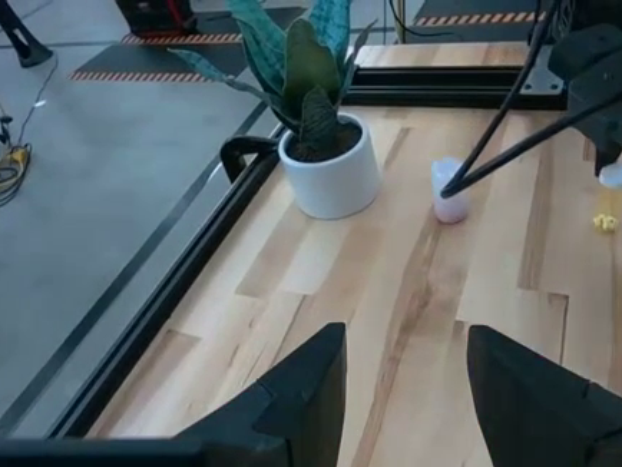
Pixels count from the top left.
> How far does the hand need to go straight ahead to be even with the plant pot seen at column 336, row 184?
about 0.374m
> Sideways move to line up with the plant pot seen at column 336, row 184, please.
0.043m left
